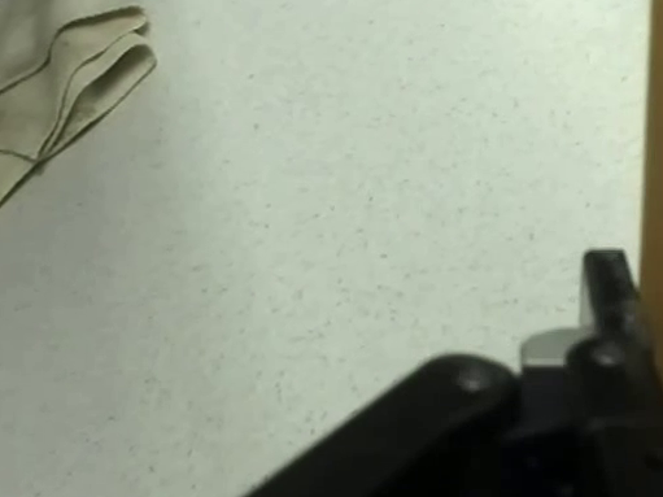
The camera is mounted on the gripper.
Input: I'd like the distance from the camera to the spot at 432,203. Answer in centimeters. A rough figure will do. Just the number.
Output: 41
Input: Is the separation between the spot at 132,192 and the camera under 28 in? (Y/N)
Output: Y
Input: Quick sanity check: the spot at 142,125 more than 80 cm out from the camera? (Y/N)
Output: N
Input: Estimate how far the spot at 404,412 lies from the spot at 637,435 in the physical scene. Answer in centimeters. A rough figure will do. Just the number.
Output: 3
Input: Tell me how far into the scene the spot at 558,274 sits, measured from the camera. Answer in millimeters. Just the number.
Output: 357
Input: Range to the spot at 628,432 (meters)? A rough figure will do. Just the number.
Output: 0.10
